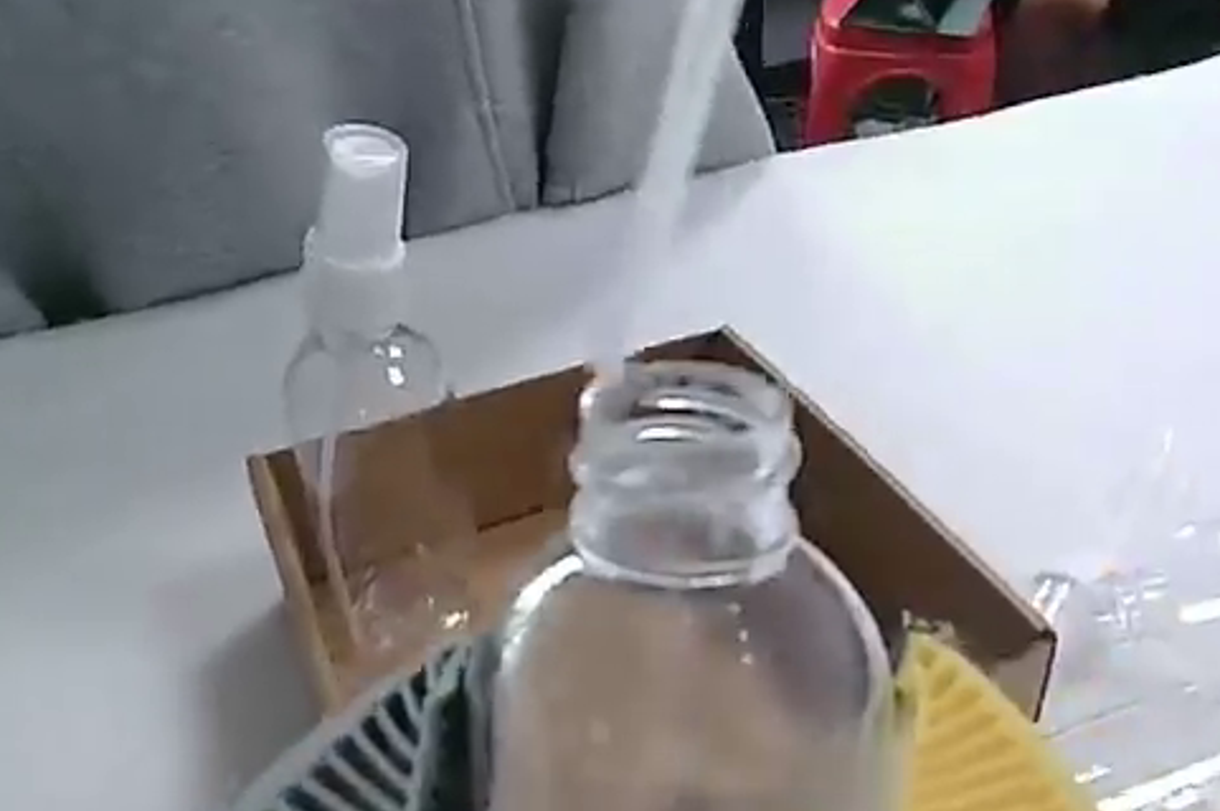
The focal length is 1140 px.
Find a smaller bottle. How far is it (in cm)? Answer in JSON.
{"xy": [356, 312], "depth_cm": 26.4}
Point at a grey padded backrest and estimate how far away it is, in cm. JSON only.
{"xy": [97, 29], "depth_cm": 39.5}
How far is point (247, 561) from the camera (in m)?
0.379
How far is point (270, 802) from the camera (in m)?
0.093
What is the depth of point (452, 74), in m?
0.470
